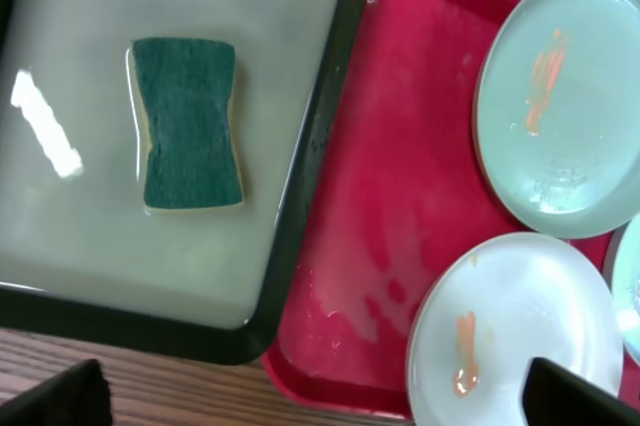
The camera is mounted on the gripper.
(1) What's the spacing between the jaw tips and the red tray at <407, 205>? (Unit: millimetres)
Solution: 214
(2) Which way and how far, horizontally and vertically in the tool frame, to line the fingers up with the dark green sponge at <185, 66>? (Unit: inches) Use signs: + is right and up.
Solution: (-2.7, 2.1)
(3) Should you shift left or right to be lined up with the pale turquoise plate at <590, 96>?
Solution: right
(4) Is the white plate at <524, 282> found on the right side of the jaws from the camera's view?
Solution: yes
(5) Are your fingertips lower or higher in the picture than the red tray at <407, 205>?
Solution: lower
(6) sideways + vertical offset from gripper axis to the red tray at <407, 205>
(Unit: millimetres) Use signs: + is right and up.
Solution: (63, -39)
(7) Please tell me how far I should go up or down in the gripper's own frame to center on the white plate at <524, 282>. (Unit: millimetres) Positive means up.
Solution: -99
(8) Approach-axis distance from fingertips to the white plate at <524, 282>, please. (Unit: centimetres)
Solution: 19.6
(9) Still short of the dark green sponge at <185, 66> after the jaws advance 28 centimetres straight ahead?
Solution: no
